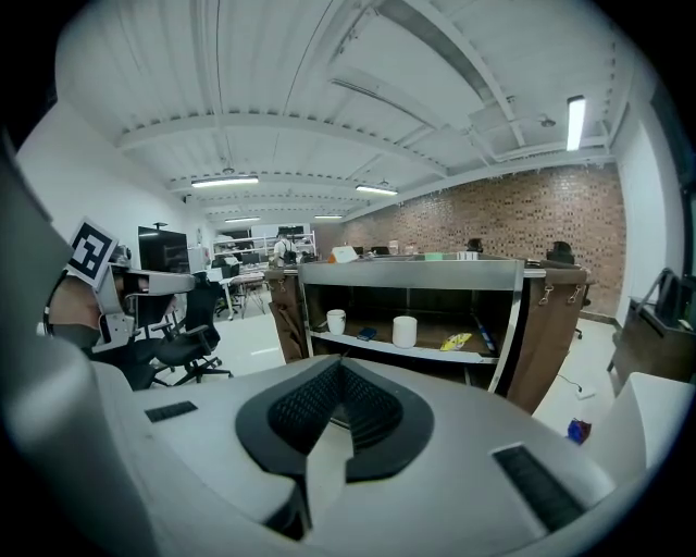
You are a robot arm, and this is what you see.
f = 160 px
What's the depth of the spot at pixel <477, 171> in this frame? around 2.43 m
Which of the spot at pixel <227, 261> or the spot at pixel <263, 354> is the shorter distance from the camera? the spot at pixel <263, 354>
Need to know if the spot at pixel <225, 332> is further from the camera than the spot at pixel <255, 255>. no
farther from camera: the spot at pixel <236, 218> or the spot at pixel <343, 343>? the spot at pixel <236, 218>
